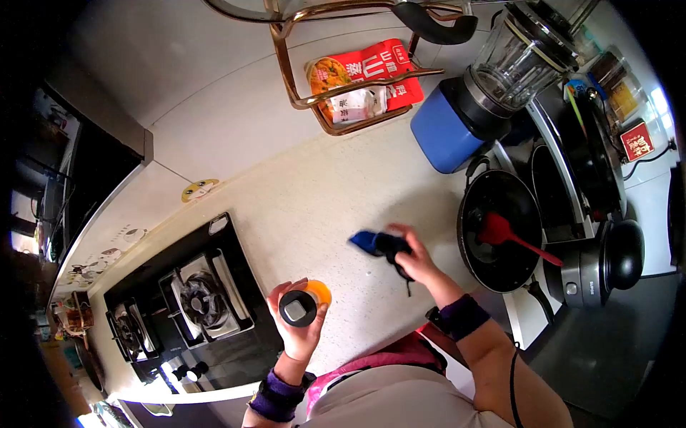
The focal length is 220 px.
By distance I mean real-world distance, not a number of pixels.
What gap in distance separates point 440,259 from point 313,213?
0.344 metres

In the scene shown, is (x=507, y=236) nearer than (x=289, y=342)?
No

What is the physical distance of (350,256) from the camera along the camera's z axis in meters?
0.518

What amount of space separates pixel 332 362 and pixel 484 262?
485 mm

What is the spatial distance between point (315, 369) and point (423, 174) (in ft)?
1.946

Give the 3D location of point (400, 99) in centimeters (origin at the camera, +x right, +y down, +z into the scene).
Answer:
(8.6, -20.2, 32.9)

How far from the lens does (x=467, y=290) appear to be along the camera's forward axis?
0.550m

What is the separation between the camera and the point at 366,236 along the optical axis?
0.472 metres

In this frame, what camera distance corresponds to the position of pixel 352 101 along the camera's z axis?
0.292 metres

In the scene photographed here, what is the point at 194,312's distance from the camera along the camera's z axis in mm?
440

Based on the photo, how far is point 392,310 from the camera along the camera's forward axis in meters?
0.503

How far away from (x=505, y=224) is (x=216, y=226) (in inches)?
30.78

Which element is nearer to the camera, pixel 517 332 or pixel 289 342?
pixel 289 342

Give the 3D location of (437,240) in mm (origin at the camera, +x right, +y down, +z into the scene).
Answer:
(228, 60, 537)

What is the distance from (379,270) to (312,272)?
162mm

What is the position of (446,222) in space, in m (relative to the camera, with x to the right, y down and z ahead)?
(0.259, 0.013, 0.550)

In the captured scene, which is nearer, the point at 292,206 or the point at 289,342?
the point at 289,342

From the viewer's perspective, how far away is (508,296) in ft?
1.733

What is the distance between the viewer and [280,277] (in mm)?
503

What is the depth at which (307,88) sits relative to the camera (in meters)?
0.298

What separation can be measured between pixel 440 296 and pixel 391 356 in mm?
201
